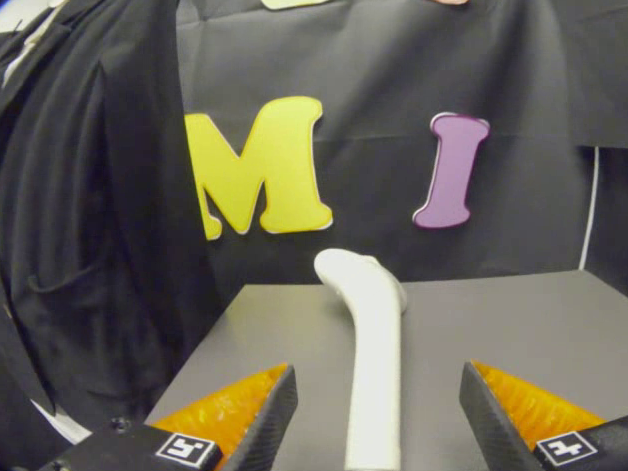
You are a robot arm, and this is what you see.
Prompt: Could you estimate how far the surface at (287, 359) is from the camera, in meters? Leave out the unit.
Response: 0.276

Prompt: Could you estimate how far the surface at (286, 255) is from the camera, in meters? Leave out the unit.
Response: 0.732

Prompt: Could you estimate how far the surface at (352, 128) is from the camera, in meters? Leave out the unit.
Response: 0.651

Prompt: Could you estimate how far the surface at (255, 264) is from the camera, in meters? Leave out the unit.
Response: 0.732

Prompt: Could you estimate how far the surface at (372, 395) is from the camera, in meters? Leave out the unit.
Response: 0.169

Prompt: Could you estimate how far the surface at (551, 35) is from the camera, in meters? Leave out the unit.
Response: 0.467

